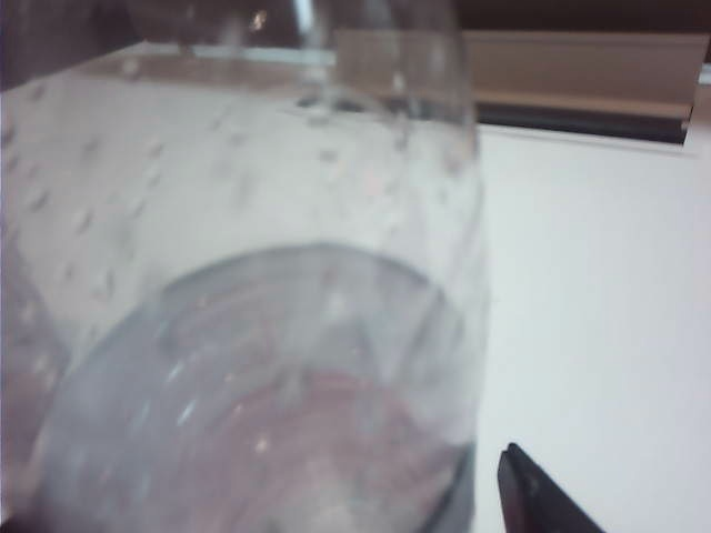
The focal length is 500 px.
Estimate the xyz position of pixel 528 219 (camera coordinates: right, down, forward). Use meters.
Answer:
(0.107, -0.029, 0.325)

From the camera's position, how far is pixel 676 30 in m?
0.43

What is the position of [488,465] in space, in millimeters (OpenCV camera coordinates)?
(48, 77, 194)

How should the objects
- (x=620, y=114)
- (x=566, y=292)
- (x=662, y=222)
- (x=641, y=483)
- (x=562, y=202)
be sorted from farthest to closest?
1. (x=620, y=114)
2. (x=562, y=202)
3. (x=662, y=222)
4. (x=566, y=292)
5. (x=641, y=483)

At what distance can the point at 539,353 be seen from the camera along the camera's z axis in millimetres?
235

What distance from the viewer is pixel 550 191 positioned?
0.35 metres

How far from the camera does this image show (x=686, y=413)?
0.20 m

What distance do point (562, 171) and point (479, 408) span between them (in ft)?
0.73

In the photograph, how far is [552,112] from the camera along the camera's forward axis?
45.6cm

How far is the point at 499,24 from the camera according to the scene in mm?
506

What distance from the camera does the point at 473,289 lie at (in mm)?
281

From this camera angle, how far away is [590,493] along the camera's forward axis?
0.18m

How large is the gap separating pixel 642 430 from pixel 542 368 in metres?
0.04

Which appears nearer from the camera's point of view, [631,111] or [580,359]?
[580,359]

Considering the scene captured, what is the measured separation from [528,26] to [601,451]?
0.43 metres

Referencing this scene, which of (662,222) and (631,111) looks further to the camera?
(631,111)

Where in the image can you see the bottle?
(257, 323)

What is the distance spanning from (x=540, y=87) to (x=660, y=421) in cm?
38.2
